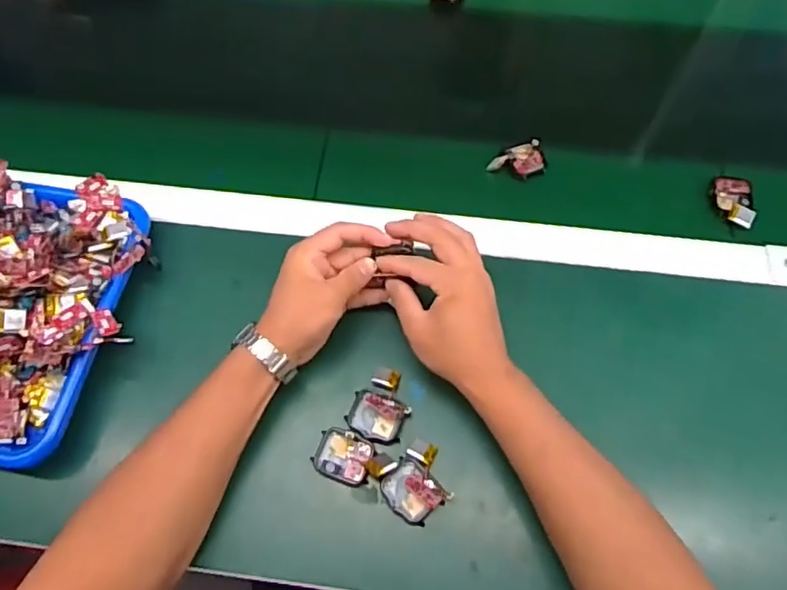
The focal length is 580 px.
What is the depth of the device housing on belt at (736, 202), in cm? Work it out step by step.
Edges: (733, 177), (733, 225)
Actual size: about 4.7 cm
Size in pixels = 225 - 177 = 48 px
Distance = focal length * actual size / size in pixels = 580 * 4.7 / 48 = 56.8 cm
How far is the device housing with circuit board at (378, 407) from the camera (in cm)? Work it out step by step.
Edges: (398, 372), (366, 439)
Actual size: about 6.2 cm
Size in pixels = sqrt((398 - 366)^2 + (439 - 372)^2) = 74 px
Distance = focal length * actual size / size in pixels = 580 * 6.2 / 74 = 48.6 cm
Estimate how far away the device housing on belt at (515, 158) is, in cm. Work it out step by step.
Edges: (487, 171), (543, 152)
Actual size: about 6.2 cm
Size in pixels = sqrt((543 - 487)^2 + (171 - 152)^2) = 59 px
Distance = focal length * actual size / size in pixels = 580 * 6.2 / 59 = 60.9 cm
